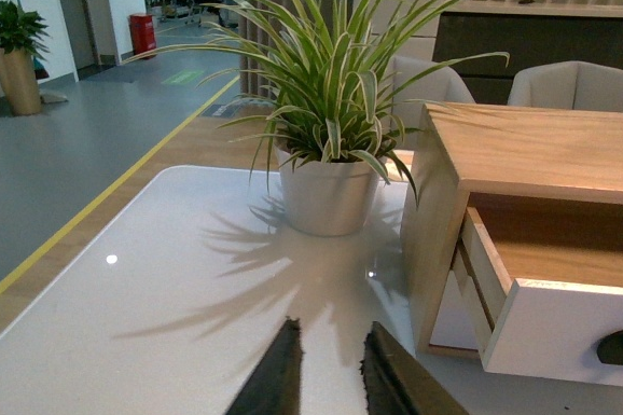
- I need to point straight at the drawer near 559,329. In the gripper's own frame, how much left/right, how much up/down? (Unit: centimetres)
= right 16.7; down 11.7
